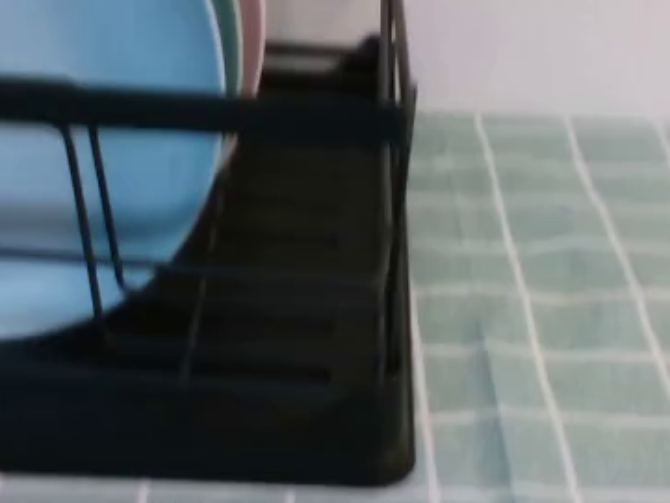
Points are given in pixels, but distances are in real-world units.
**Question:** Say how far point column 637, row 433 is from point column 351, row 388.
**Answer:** ~11.2cm.

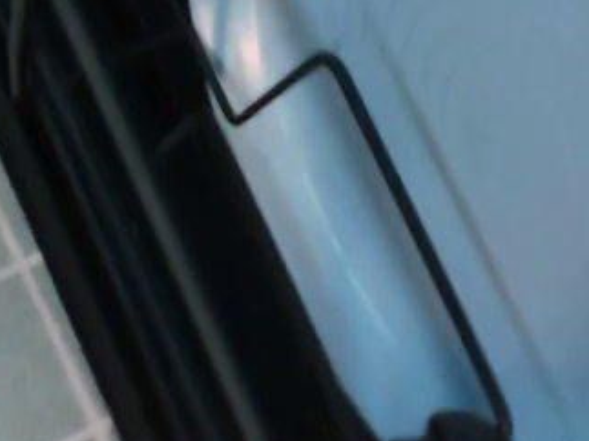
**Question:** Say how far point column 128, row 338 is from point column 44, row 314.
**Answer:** ~3.3cm.

